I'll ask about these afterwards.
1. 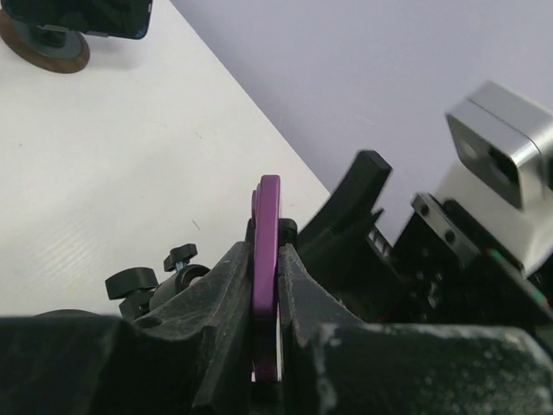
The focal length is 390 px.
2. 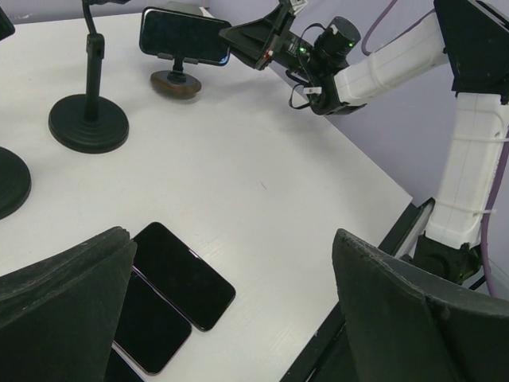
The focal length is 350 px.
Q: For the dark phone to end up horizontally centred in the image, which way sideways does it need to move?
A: Right
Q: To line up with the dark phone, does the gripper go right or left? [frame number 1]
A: Left
